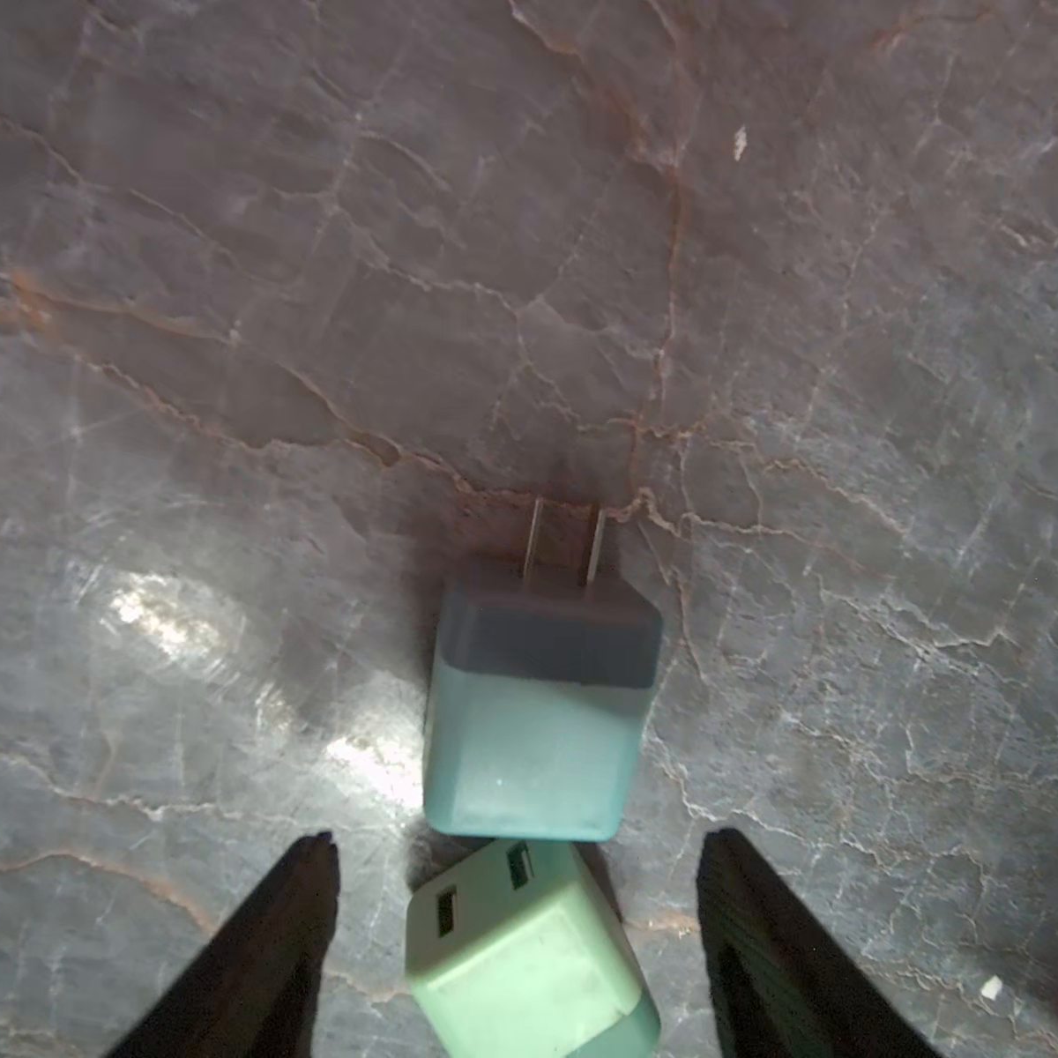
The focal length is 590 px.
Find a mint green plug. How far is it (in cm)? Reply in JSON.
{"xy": [531, 954], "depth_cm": 11.9}
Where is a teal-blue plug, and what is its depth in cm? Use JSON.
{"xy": [535, 716], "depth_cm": 10.9}
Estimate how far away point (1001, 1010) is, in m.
0.18
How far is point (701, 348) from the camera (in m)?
0.13
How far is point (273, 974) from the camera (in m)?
0.07
